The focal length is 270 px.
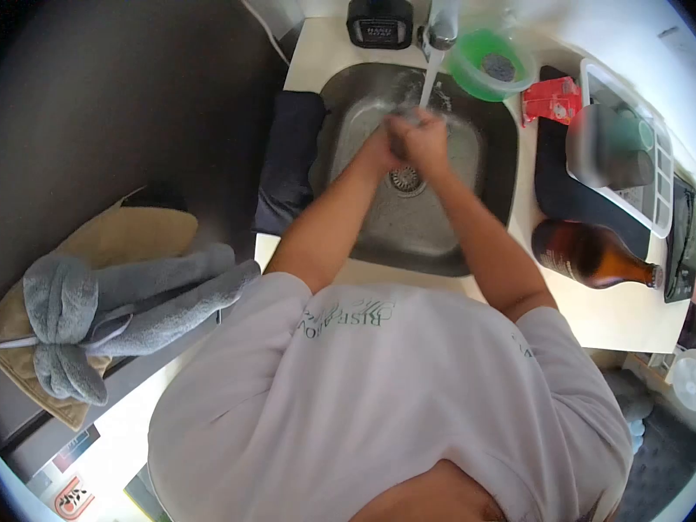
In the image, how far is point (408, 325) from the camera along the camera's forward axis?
0.206m

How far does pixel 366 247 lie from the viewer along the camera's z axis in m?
0.645

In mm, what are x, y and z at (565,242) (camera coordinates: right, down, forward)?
(323, -31, 301)

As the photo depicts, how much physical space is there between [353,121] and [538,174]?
1.443 ft

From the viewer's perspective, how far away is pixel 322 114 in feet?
1.530

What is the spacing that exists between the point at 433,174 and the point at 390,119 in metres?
0.106

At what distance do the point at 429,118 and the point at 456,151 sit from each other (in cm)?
34.0

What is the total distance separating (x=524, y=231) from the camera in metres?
0.399

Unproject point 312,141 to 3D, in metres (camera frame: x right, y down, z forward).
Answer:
(-0.067, -0.225, 0.466)

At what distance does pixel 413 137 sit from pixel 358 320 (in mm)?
262

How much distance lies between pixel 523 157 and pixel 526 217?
0.369 feet

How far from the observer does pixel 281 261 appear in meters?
0.325

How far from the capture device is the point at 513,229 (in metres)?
0.408

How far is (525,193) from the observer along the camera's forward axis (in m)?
0.389

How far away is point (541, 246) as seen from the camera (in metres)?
0.365

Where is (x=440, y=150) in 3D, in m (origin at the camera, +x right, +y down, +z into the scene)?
(0.126, -0.154, 0.332)

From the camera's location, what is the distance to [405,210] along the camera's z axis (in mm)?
636
